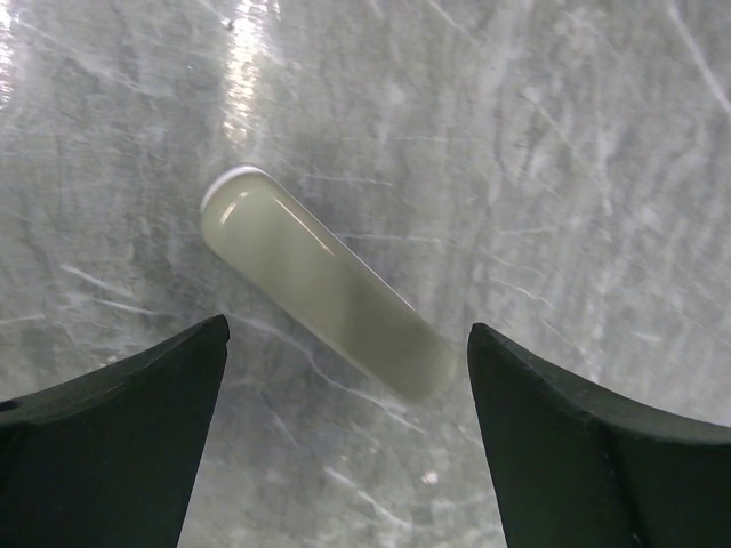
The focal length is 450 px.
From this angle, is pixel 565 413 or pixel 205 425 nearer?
pixel 565 413

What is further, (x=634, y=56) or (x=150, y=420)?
(x=634, y=56)

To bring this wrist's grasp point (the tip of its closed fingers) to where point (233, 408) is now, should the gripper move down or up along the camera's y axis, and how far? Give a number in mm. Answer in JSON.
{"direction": "down", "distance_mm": 40}

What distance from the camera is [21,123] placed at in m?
0.134

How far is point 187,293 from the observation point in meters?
0.170

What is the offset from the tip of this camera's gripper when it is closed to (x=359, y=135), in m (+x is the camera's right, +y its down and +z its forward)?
(0.004, -0.072, 0.023)

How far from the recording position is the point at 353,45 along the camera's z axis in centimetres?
16.0

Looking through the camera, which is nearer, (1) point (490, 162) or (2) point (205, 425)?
(2) point (205, 425)

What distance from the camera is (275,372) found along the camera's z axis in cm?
19.6

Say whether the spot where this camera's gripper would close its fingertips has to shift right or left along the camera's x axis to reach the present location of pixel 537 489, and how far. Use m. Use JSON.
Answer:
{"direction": "right", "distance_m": 0.041}

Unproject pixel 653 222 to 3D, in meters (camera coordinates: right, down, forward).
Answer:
(0.163, -0.031, 0.248)

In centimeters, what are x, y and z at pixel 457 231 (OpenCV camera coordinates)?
(4.3, -2.1, 20.4)

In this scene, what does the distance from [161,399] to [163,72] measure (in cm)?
10.4

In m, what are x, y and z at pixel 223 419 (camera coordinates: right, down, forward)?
(-0.062, 0.062, 0.195)

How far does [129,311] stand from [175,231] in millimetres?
35

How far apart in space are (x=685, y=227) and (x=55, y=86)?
311 mm

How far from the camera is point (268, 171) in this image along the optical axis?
0.541 feet

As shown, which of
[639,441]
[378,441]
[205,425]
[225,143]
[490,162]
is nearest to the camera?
[639,441]

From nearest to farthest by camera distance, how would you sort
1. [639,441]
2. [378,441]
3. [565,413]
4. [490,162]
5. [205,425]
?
[639,441], [565,413], [205,425], [490,162], [378,441]

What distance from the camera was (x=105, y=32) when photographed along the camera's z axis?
134 mm

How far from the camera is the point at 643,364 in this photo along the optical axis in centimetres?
29.3

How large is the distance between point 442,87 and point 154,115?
0.352 ft

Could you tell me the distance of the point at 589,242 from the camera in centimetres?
23.6

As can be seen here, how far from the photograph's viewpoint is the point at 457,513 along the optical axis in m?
0.277

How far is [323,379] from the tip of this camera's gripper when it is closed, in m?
0.065

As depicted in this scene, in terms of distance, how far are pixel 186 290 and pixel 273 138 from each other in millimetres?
66

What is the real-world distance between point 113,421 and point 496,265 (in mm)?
179
